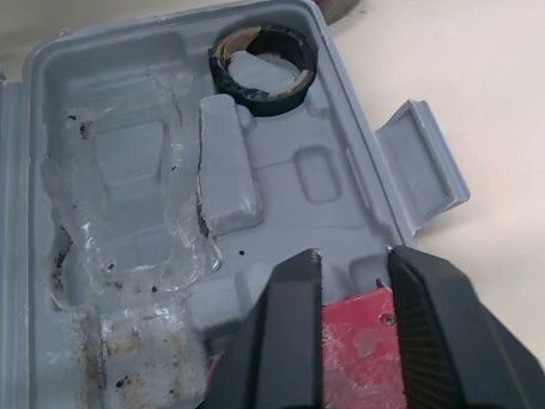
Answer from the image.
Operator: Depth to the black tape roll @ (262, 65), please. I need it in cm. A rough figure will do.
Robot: Depth: 20 centimeters.
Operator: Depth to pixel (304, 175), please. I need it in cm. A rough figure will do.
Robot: Depth: 17 centimeters.
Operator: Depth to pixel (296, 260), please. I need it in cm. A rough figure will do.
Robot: Depth: 9 centimeters.
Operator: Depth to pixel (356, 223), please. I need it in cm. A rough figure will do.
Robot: Depth: 16 centimeters.
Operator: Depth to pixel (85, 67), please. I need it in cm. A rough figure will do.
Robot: Depth: 21 centimeters.
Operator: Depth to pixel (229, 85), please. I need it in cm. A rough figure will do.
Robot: Depth: 19 centimeters.
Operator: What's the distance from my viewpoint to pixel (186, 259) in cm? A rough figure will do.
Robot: Around 16 centimeters.
